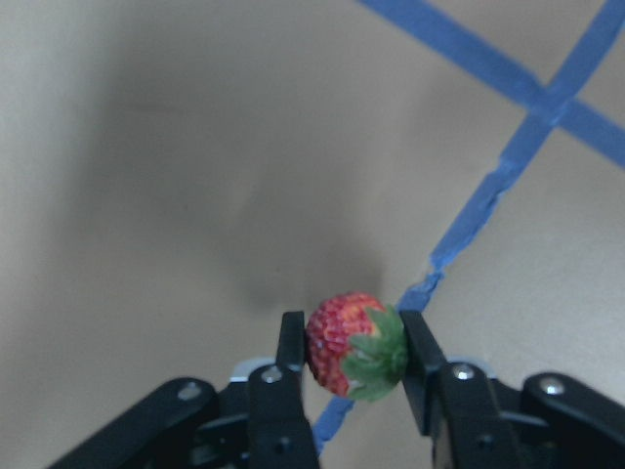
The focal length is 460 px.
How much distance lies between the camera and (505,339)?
6.59 inches

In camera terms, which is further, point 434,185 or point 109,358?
point 109,358

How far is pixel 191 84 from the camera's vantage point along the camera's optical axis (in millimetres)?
140

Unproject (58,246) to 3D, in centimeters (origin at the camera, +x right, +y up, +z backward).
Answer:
(-9.1, -0.5, -15.8)

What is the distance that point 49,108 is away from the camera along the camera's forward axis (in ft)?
0.471

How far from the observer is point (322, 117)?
0.143 metres

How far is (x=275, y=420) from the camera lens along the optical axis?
87mm

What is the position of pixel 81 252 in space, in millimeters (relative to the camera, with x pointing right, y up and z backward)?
(-83, -7, -159)

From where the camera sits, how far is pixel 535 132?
14.3 cm

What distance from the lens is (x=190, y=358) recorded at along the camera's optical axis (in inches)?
6.75

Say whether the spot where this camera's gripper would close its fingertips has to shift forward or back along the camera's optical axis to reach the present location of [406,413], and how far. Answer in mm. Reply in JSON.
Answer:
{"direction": "forward", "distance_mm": 19}

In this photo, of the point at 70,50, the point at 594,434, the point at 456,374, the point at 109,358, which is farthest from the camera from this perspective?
the point at 109,358

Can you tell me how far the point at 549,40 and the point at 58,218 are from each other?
167 millimetres

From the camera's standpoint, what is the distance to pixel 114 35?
0.448ft

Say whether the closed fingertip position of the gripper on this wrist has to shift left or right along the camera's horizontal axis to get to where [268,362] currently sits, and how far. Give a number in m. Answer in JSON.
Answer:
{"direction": "left", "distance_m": 0.025}

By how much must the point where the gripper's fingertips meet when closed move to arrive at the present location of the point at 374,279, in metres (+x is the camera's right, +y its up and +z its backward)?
(0.008, 0.022, -0.001)

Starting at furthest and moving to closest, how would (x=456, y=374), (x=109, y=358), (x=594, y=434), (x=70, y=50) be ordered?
1. (x=109, y=358)
2. (x=70, y=50)
3. (x=456, y=374)
4. (x=594, y=434)

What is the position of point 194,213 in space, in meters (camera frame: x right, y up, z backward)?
(-0.042, 0.007, -0.153)

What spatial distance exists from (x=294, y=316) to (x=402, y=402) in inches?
2.37

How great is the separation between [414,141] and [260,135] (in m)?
0.049

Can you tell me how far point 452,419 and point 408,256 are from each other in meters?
0.077

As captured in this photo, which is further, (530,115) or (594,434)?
(530,115)

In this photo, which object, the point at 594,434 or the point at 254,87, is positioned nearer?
the point at 594,434

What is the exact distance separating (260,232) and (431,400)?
0.249 feet

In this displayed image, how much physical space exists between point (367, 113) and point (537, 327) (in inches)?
3.90

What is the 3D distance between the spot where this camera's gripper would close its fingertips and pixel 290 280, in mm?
31

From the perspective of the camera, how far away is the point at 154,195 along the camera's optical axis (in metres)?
0.152
